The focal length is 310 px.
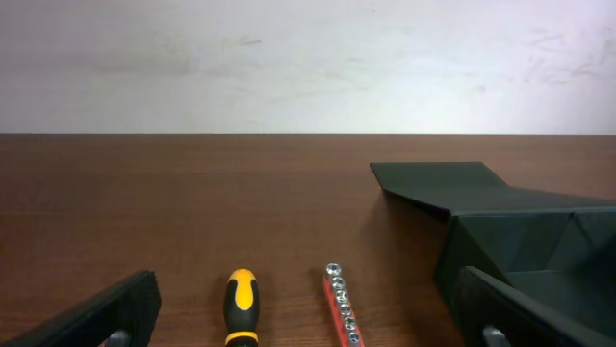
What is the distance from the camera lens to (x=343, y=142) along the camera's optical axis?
617 millimetres

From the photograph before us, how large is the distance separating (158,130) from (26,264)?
340mm

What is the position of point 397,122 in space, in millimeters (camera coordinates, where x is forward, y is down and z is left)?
(648, -107, -183)

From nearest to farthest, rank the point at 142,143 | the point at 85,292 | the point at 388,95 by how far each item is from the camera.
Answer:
the point at 85,292
the point at 142,143
the point at 388,95

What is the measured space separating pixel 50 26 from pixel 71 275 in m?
0.429

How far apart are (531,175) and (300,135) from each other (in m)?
0.422

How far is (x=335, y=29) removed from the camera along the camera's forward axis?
21.50 inches

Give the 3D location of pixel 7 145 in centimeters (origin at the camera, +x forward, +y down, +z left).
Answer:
(53.7, -5.1, 52.6)

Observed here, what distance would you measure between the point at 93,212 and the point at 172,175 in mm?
116

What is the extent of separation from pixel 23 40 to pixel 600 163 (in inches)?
40.85

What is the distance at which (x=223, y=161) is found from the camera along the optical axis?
0.531 m

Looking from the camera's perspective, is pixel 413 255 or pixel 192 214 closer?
pixel 413 255

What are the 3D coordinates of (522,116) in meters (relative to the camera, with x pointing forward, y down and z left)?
(0.664, -0.125, -0.455)

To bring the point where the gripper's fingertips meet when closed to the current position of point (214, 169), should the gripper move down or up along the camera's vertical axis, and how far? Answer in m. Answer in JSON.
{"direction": "up", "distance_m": 0.042}

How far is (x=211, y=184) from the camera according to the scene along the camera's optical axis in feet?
1.531

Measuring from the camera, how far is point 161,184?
0.459m

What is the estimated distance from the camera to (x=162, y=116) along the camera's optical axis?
59.6 centimetres

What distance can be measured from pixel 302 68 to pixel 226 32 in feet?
0.476

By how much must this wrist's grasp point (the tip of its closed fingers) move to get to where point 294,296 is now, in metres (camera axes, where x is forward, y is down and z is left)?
(0.206, 0.084, 0.014)

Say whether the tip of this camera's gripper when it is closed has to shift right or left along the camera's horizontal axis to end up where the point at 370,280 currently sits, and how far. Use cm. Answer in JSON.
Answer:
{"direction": "right", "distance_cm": 6.3}

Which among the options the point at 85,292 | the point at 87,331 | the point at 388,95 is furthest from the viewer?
the point at 388,95

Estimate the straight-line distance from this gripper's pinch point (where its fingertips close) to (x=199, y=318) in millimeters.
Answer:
227

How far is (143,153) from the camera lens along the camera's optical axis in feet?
1.762

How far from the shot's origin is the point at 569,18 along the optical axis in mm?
570

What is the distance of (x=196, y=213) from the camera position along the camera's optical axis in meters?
0.406

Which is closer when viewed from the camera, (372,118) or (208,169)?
(208,169)

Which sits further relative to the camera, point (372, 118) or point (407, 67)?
point (372, 118)
